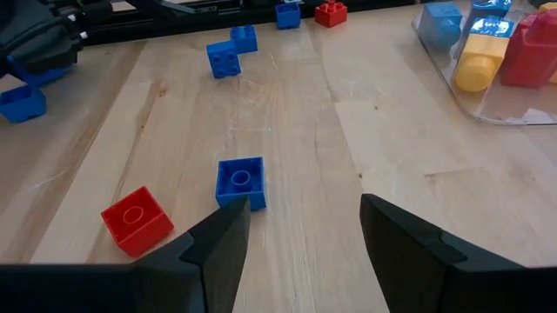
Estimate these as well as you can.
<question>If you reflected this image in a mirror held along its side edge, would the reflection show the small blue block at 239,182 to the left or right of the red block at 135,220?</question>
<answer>Left.</answer>
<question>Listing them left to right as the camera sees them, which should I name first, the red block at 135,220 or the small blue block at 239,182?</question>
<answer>The red block.</answer>
